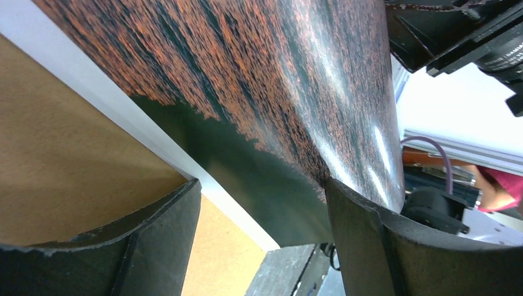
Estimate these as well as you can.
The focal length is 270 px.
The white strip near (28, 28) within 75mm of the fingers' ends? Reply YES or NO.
NO
